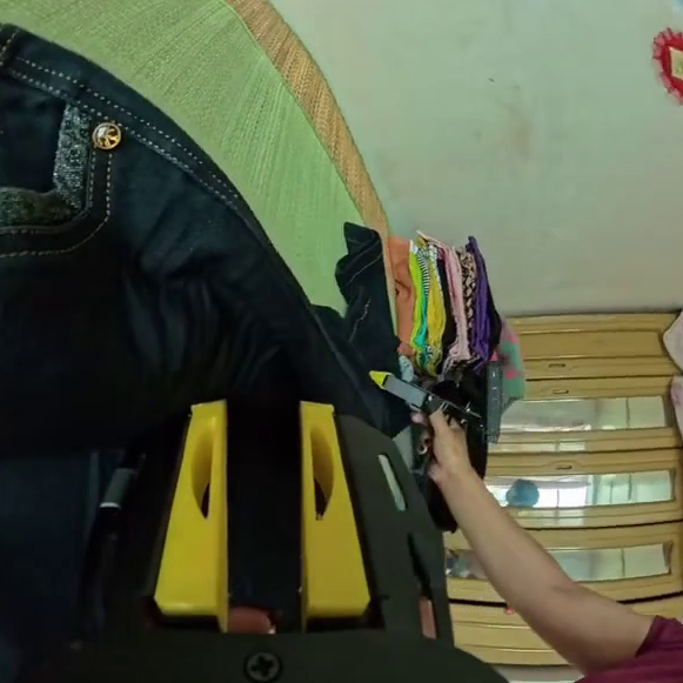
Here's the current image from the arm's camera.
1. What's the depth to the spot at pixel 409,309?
1.69 metres.
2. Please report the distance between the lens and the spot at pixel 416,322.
1.65 metres.
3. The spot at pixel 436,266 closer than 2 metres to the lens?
Yes.
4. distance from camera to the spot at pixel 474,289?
1.61 metres.
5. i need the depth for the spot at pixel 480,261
1.64 metres.
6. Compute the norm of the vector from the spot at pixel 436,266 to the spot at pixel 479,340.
0.41 metres.
